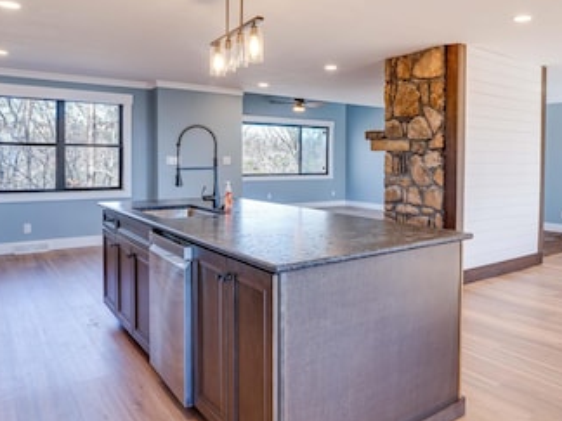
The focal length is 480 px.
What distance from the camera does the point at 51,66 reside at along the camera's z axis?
611cm

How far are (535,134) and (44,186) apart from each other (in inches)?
246

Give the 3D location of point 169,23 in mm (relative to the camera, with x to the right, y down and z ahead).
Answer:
(-856, -1495, 3874)

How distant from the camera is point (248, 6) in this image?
3.34 meters

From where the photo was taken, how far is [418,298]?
7.02 ft

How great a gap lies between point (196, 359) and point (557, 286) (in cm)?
366

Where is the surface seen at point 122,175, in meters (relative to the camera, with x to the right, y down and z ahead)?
(-2.17, -0.54, 7.31)

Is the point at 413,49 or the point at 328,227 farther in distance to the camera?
the point at 413,49

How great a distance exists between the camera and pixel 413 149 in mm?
4685

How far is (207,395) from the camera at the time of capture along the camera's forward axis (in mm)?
2407

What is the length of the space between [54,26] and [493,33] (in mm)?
3668

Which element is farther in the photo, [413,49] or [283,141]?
[283,141]

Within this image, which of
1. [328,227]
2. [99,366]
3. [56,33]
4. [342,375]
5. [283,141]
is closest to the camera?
[342,375]

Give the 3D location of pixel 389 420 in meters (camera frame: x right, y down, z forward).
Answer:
(0.48, 0.89, 2.11)

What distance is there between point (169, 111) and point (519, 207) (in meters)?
4.93

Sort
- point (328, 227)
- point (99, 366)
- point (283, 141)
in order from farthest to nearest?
point (283, 141), point (99, 366), point (328, 227)

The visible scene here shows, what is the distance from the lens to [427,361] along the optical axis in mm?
2206

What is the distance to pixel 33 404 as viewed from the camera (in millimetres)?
2814

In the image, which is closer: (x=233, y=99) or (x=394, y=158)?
(x=394, y=158)

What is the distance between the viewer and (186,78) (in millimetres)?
6698

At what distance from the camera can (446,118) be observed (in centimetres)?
432

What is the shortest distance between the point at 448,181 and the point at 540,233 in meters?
1.86

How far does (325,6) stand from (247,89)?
185 inches
